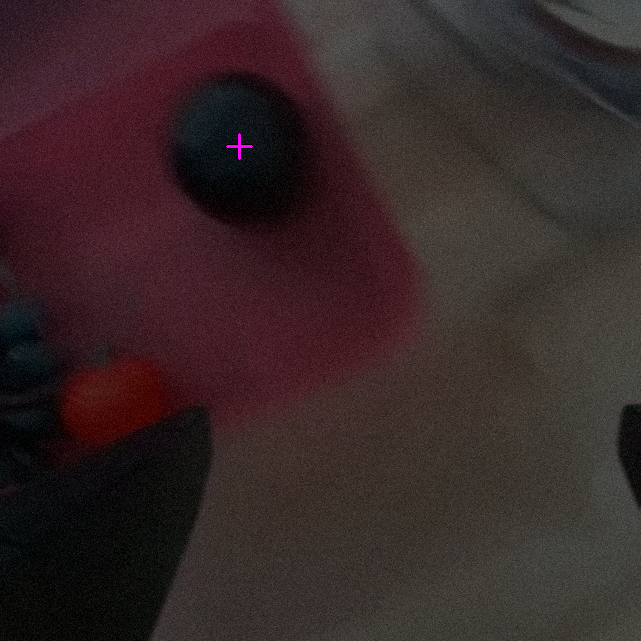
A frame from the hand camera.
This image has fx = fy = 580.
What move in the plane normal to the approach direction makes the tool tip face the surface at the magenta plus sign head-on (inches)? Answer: 2.1 in to the left / 1.8 in up
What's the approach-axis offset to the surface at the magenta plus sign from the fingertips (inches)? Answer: 4.4 in
